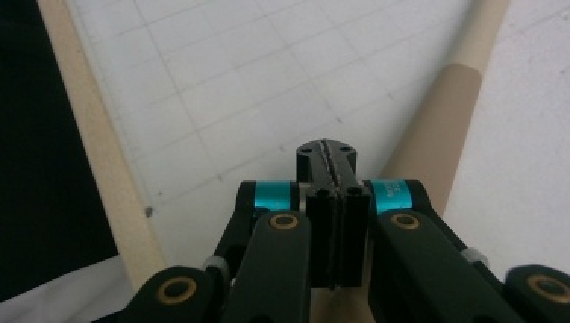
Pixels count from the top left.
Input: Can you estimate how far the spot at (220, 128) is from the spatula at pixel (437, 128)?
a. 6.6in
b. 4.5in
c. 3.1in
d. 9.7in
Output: c. 3.1in
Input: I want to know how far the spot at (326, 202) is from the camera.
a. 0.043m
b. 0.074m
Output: b. 0.074m
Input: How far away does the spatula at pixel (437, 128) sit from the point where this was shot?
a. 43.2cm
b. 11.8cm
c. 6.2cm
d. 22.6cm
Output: b. 11.8cm
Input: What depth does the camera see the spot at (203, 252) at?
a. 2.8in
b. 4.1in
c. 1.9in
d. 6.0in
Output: b. 4.1in
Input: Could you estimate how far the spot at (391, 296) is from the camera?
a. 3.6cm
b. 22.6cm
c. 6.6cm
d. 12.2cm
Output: c. 6.6cm
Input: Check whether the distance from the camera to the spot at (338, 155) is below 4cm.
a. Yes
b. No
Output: b. No
